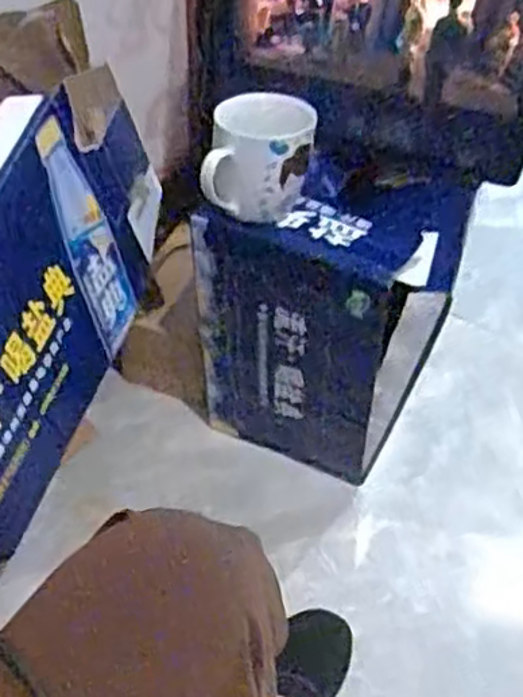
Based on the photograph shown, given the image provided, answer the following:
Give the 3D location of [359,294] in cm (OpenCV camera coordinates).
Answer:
(8.3, -4.3, 76.3)

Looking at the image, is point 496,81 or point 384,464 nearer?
point 496,81

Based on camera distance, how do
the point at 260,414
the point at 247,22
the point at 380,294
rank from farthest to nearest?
the point at 260,414
the point at 247,22
the point at 380,294

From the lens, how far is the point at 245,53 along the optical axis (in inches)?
33.73

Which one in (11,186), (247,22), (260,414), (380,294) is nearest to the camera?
(11,186)

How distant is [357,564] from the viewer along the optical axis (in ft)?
2.982

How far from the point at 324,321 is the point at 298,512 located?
27.9 cm

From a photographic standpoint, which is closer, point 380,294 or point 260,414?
point 380,294

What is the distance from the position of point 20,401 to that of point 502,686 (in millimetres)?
546

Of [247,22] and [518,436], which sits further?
[518,436]

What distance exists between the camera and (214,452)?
39.85 inches

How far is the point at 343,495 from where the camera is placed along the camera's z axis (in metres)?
0.987

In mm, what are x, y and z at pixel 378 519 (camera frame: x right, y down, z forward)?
(130, 194, 944)

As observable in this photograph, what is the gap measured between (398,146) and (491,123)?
82 millimetres

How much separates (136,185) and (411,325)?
311 millimetres

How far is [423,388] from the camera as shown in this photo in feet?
3.467

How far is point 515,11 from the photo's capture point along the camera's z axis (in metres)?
0.758

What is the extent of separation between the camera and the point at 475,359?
1097 millimetres

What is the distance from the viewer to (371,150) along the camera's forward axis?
2.806 ft

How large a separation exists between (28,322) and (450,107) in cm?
42.2

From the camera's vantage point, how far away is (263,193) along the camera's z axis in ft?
2.441

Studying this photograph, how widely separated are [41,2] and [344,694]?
68.5cm

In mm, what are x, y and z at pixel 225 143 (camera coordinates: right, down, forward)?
(-32, -164, 726)
